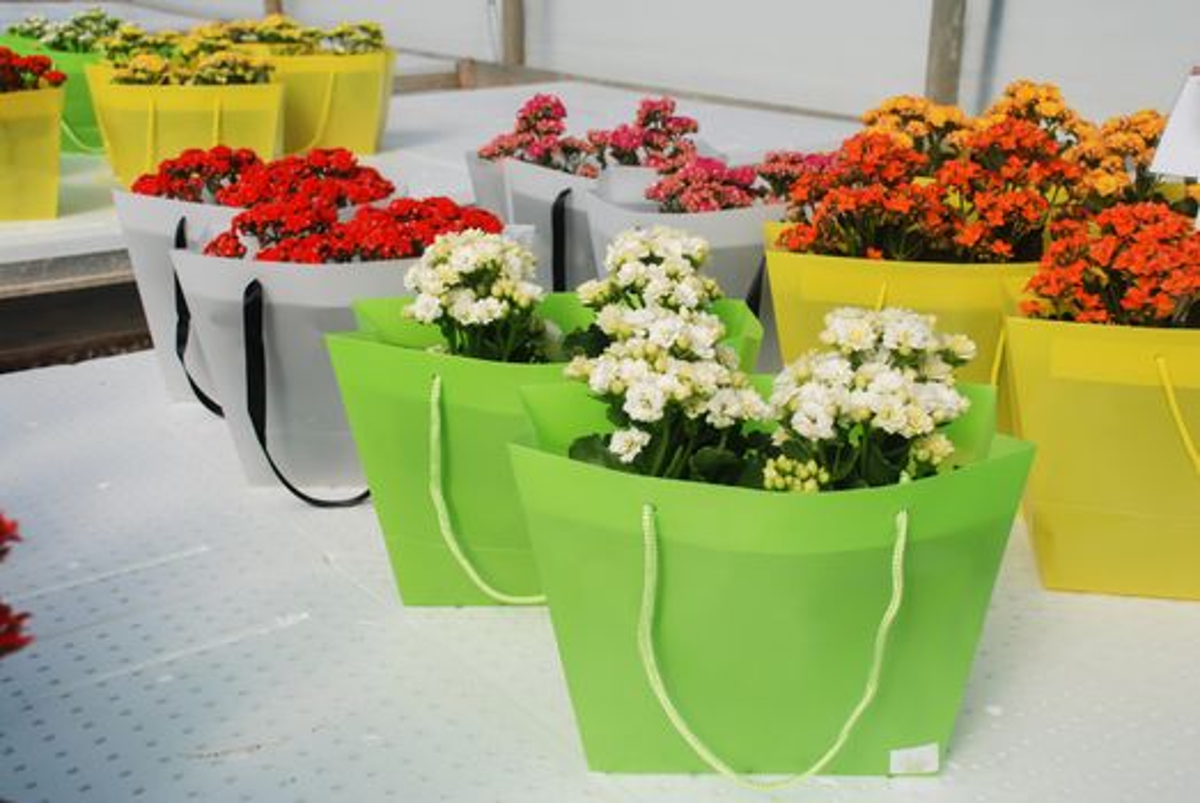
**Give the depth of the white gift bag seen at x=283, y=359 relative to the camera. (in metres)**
approximately 1.31 m

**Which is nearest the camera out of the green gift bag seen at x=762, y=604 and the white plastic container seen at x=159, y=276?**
the green gift bag

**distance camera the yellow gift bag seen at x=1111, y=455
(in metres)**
approximately 1.18 m

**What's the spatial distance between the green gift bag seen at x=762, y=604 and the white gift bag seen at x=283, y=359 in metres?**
approximately 0.43 m

